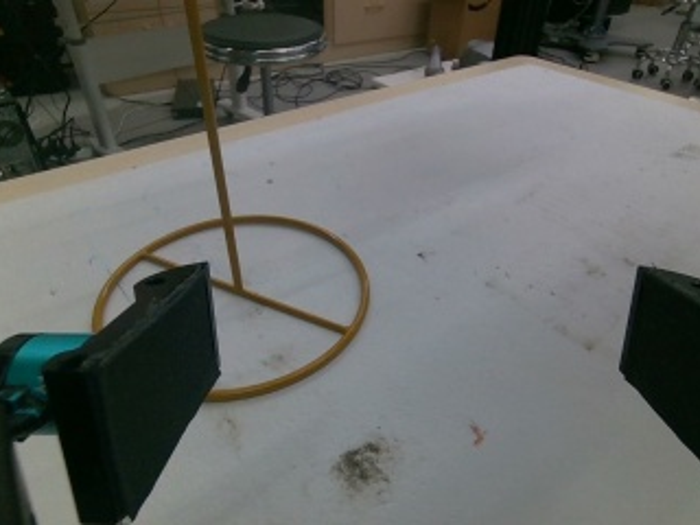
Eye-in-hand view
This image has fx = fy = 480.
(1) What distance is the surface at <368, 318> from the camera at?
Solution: Roughly 28.1 cm.
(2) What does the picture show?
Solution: Two dark gripper fingers reach over a white, marked tabletop where a yellowish-brown stand with a ring-shaped base is standing.
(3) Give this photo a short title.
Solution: Gripper above a stained white table
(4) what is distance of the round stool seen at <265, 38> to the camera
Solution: Roughly 110.3 cm.
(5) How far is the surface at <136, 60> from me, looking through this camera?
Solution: Roughly 233.4 cm.
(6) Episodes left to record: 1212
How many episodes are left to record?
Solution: There are 1212 episodes left to record.
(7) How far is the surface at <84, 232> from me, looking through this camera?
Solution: Roughly 34.9 cm.
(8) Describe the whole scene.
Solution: A robot gripper's dark fingers frame a white tabletop with dark smudges and a small orange mark. A yellowish-brown upright rod with a circular base stands on the left side of the table. Behind it are a round stool, tangled cables and other items on the floor of the room.
